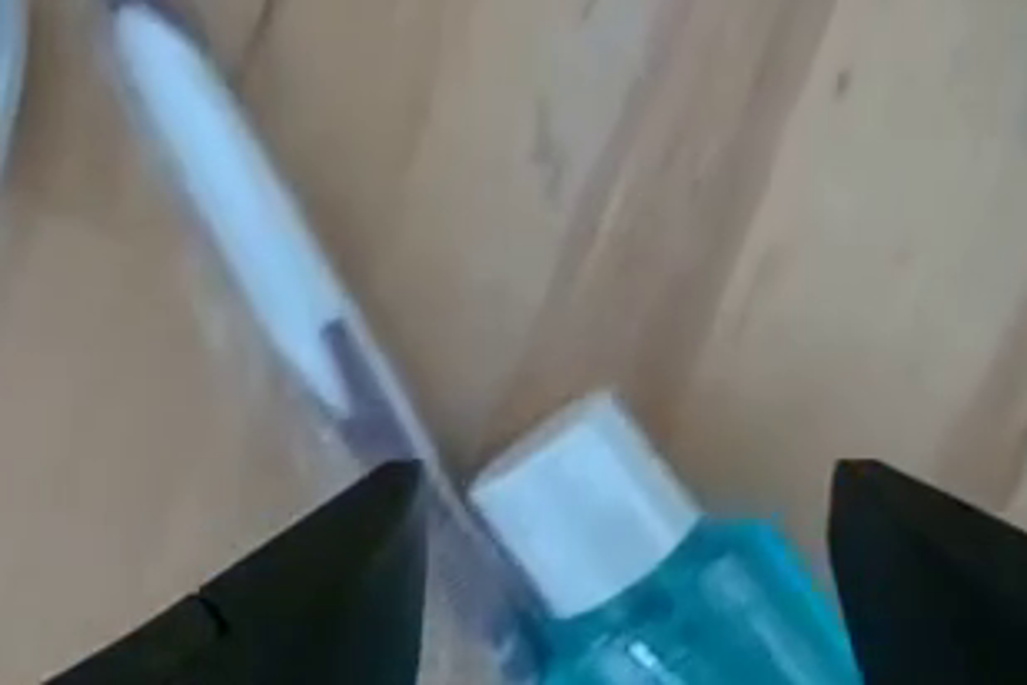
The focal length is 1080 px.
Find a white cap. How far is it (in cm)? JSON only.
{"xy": [586, 497], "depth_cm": 13.3}
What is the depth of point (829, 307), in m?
0.145
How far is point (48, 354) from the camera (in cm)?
15.0
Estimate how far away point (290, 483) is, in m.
0.150
